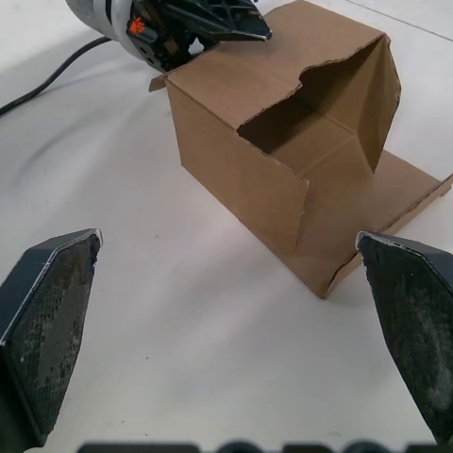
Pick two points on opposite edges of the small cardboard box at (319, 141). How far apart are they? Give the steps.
Physical size ~ 13.3 cm
Edges: (234, 43), (397, 229)
Size in pixels = sqrt((397 - 234)**2 + (229 - 43)**2) = 247 px
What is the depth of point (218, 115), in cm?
17.3
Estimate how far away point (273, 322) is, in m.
0.184
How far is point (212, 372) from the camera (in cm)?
17.6
